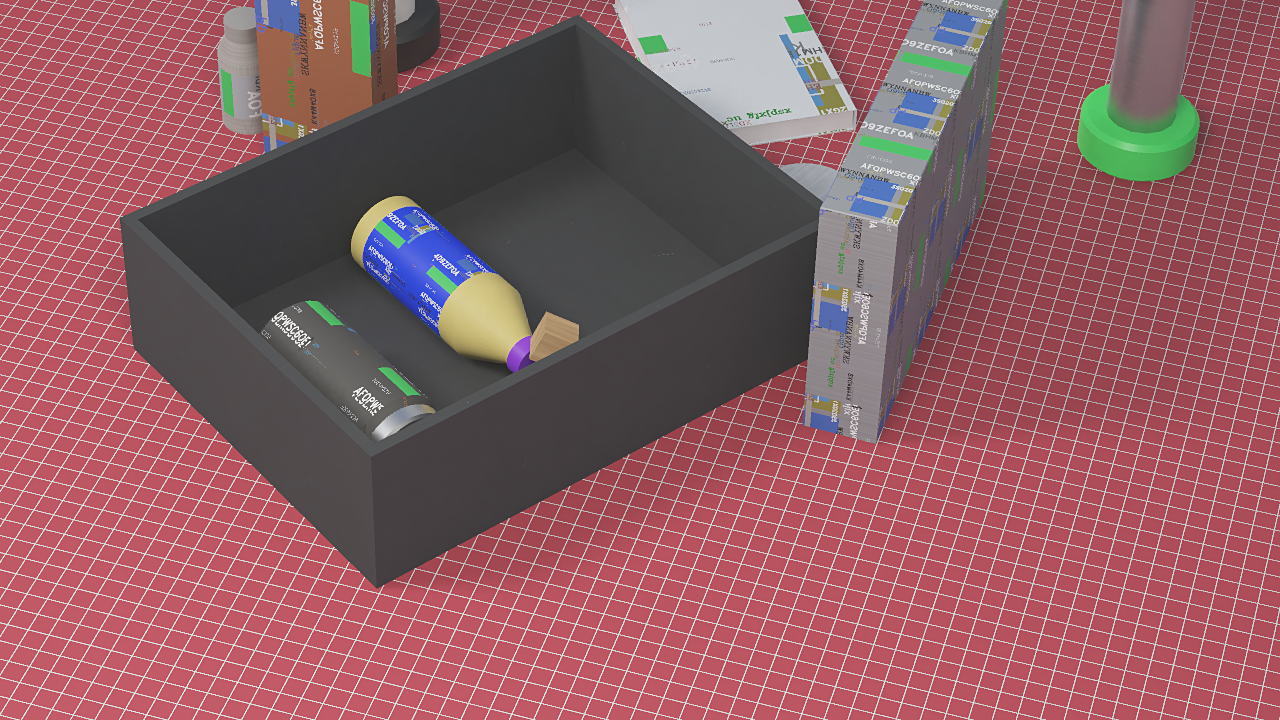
How far does the camera sit from the block at x=552, y=336 in m? Number only.
2.19
Estimate how far from the lens the bottle at x=443, y=283 is. [m] Number only.
2.25
Tell me the distance from the viewpoint to the spot at pixel x=943, y=450. [m] Number only.
2.22
